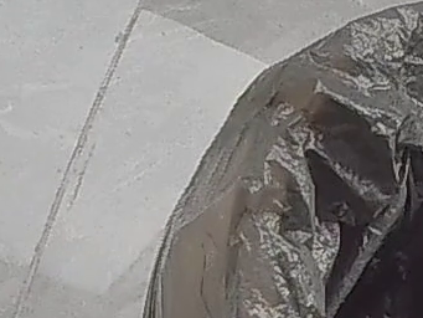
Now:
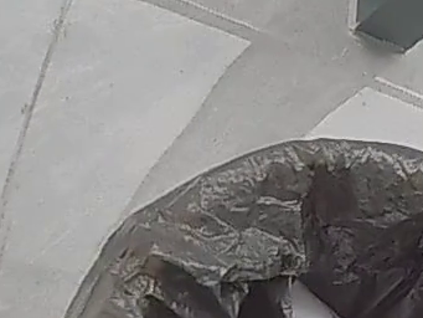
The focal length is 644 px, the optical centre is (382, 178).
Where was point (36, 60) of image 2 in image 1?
out of view
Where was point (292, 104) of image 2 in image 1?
hidden
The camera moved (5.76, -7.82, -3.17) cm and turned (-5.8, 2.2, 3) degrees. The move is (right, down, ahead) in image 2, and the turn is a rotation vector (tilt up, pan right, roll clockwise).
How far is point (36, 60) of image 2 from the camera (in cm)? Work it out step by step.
Match in image 1: out of view, so can't triangulate
Depth ≈ 45.0 cm
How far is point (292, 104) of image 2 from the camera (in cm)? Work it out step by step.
Match in image 1: hidden, so can't triangulate
Depth ≈ 57.1 cm
